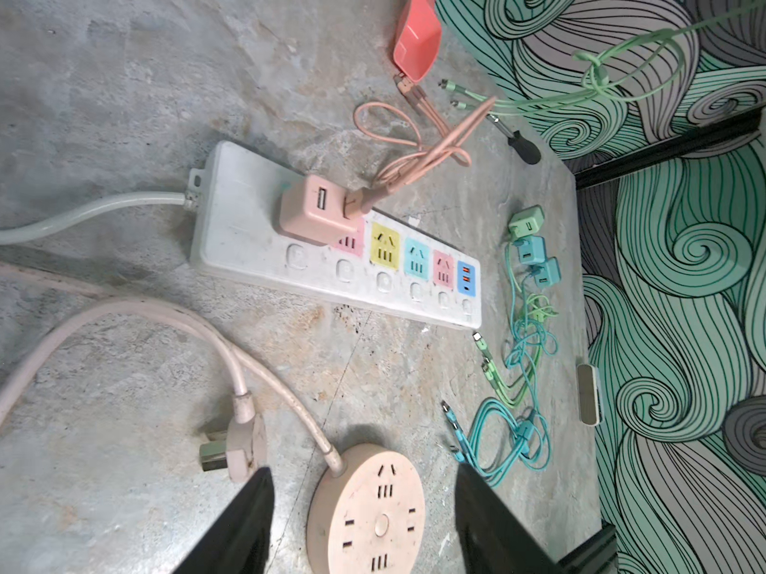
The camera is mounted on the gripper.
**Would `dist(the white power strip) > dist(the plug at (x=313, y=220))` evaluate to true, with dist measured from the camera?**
yes

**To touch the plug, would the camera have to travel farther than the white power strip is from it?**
no

